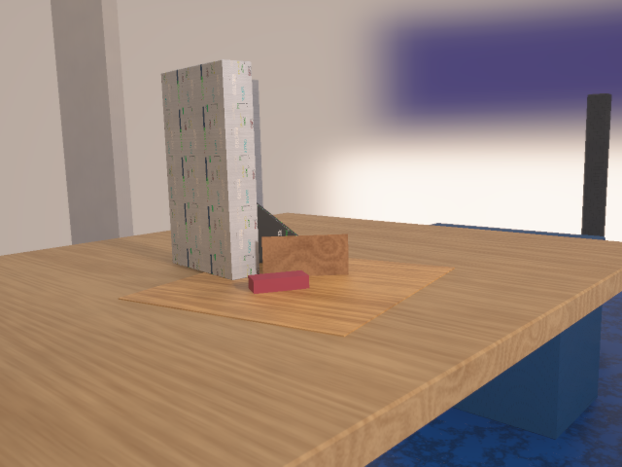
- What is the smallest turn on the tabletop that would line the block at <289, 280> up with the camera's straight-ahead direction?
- 73 degrees
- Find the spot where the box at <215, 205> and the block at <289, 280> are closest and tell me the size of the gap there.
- 4 centimetres
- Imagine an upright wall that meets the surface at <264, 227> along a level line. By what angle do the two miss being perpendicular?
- 90 degrees
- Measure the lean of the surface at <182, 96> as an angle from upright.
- 0 degrees
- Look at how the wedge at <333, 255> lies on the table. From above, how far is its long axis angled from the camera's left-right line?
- 3 degrees
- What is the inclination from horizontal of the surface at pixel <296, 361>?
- 0 degrees
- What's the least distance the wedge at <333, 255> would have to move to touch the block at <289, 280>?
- 3 centimetres
